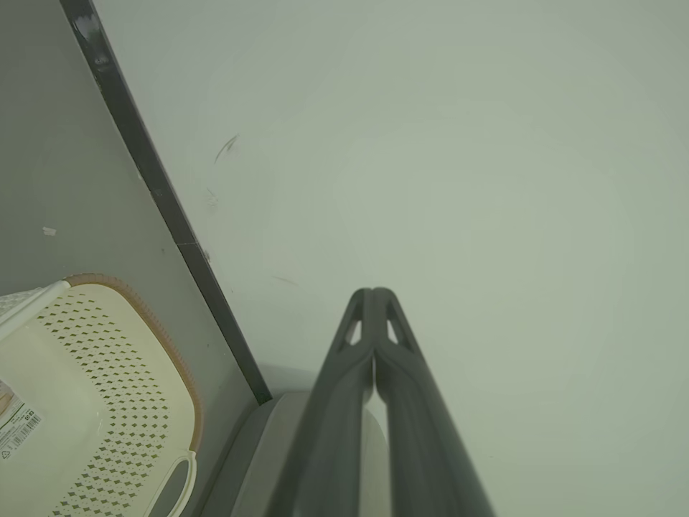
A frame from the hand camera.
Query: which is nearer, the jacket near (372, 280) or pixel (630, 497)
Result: I don't see any jacket in this image.
